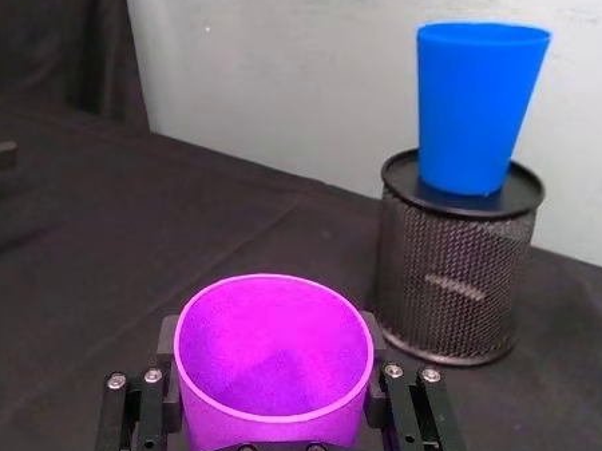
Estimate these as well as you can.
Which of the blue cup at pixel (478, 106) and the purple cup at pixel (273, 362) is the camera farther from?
blue cup
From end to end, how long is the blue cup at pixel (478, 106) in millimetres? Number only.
98
